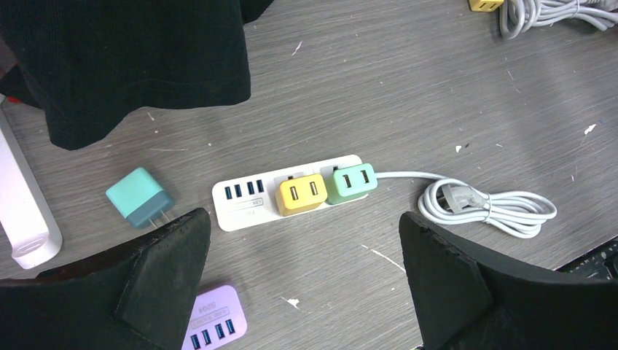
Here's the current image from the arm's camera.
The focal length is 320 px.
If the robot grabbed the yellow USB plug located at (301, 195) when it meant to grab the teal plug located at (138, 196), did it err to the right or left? right
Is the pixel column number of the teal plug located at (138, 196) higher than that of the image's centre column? no
